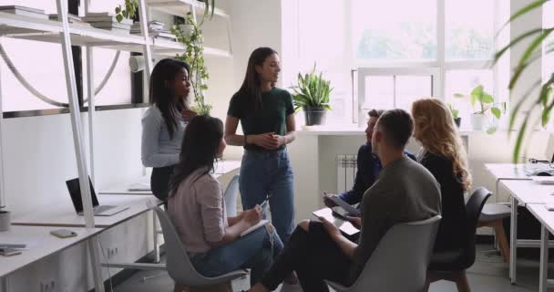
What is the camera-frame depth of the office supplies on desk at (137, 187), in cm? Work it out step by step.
Opposite edges: (128, 188), (150, 187)
Actual span across the line of sight ≈ 13.7 cm
Apparent span = √((150 - 128)² + (188 - 187)²) = 22 px
Focal length ≈ 660 px
Distance from the camera = focal length × actual span / apparent span = 660 × 13.7 / 22 = 411.0 cm
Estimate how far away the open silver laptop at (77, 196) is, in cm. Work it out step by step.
Opposite edges: (70, 179), (82, 212)
Actual span across the line of sight ≈ 17.2 cm
Apparent span = √((82 - 70)² + (212 - 179)²) = 35 px
Distance from the camera = focal length × actual span / apparent span = 660 × 17.2 / 35 = 324.3 cm
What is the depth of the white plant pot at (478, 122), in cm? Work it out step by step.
Opposite edges: (478, 112), (478, 130)
Actual span across the line of sight ≈ 14.4 cm
Apparent span = 130 - 112 = 18 px
Distance from the camera = focal length × actual span / apparent span = 660 × 14.4 / 18 = 528.0 cm
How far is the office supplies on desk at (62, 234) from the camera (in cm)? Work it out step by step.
Opposite edges: (50, 234), (76, 232)
Actual span across the line of sight ≈ 10.4 cm
Apparent span = √((76 - 50)² + (234 - 232)²) = 26 px
Distance from the camera = focal length × actual span / apparent span = 660 × 10.4 / 26 = 264.0 cm
